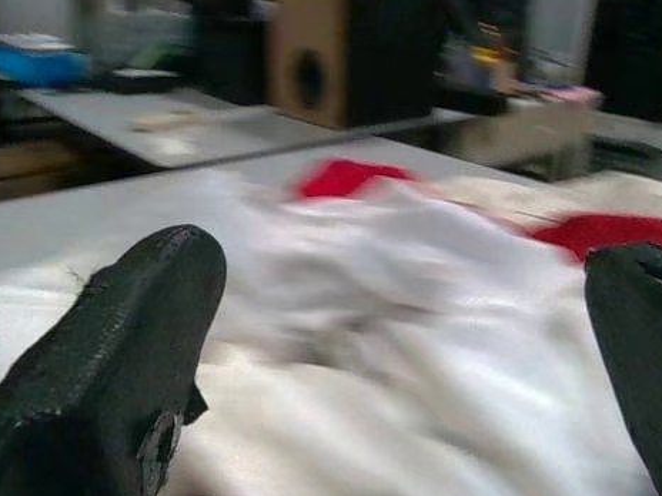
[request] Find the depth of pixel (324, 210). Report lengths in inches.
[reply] 10.5
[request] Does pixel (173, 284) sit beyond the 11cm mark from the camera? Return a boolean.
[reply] false
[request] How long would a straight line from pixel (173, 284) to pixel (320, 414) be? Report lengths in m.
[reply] 0.128
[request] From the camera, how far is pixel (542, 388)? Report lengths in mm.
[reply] 211
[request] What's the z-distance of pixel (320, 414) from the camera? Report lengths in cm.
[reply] 19.9
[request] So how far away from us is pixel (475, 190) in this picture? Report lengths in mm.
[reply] 510
